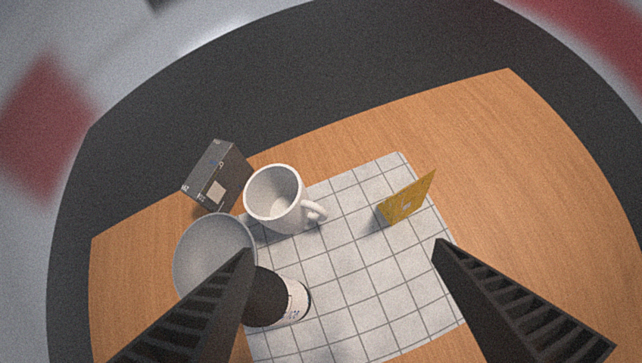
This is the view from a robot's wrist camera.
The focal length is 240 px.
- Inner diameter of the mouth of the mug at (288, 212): 7 centimeters
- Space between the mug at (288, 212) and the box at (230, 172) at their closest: 6 centimeters
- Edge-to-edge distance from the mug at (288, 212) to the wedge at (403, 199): 7 centimeters
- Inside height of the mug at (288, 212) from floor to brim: 7 centimeters
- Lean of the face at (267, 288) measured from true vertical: 30 degrees
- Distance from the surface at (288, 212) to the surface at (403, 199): 13 centimeters
